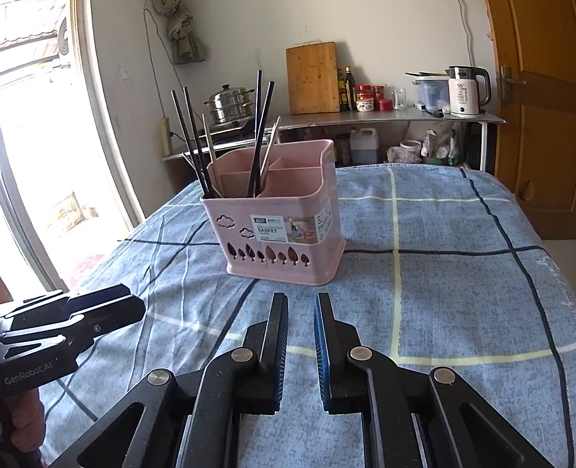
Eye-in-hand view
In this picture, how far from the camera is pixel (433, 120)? 96.2 cm or so.
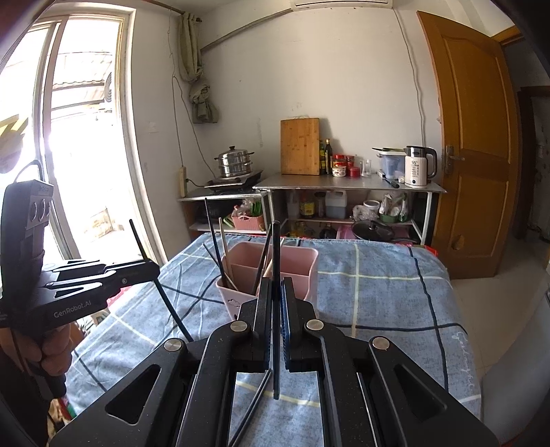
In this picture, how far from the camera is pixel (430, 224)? 110.0 cm or so.
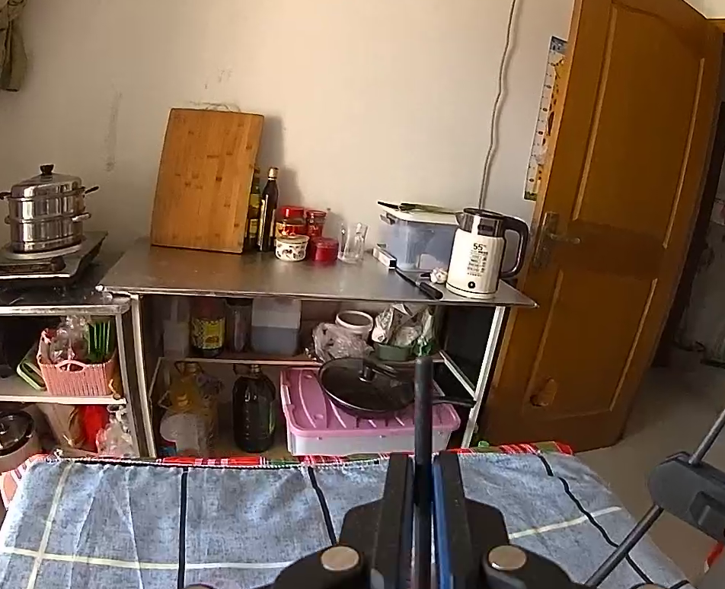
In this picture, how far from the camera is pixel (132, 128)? 130.9 cm or so.
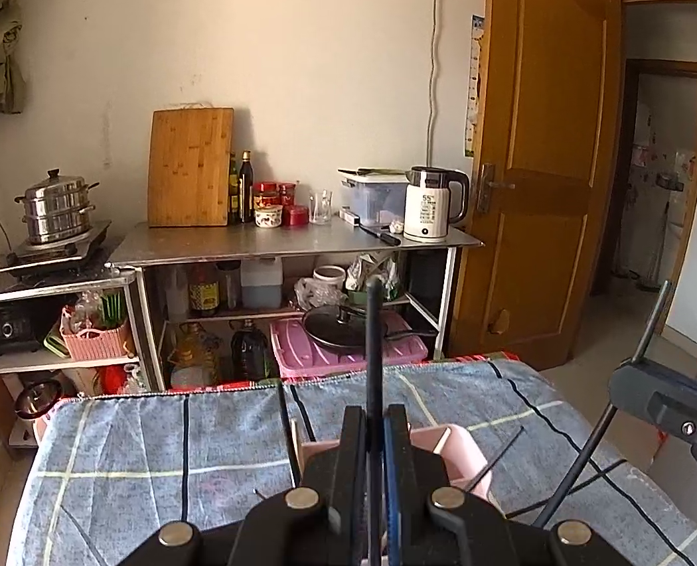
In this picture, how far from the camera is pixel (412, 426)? 51.7 cm or so.
